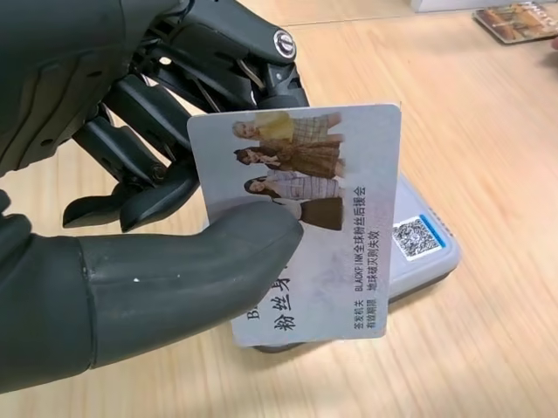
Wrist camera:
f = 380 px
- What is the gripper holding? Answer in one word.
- Card
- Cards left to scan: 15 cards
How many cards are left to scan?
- 15 cards
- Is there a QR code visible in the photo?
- Yes, a QR code is visible.
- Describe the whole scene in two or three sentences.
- A black robotic hand holds a pale card printed with a picture of people and Chinese text above a light wood-grain surface. Behind the card is a light grey object with a QR code on it. Another flat, brownish item lies near the top right corner.
- I'd like the distance from the camera to the spot at (421, 249). I need it in mm. A rough figure will do. Return JSON.
- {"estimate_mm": 198}
